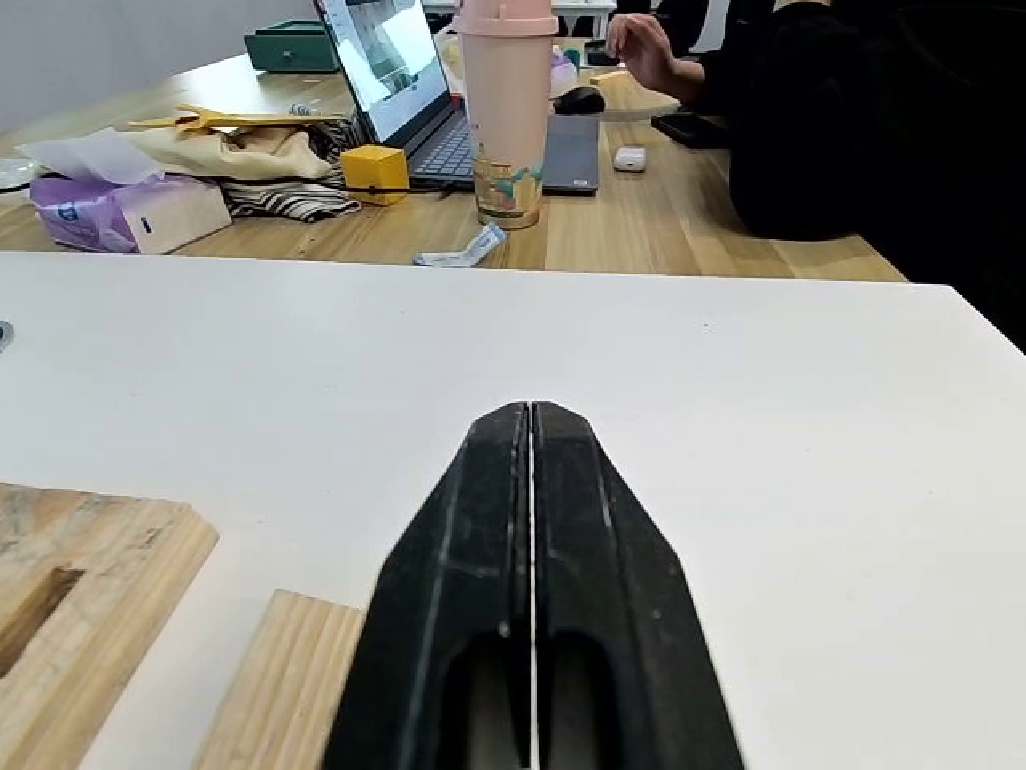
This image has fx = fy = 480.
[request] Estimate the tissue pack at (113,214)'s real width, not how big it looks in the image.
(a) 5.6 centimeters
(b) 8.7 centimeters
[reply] a
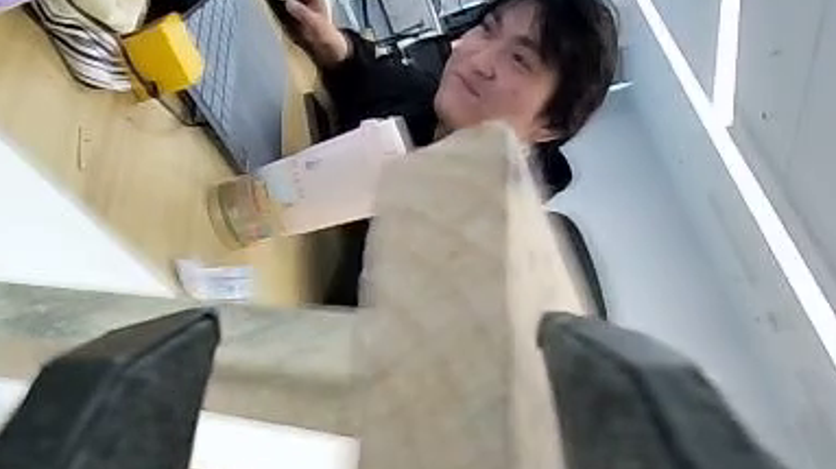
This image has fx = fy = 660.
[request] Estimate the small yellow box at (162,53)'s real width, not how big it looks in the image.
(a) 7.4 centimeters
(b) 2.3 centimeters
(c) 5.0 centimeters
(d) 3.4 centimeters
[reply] c
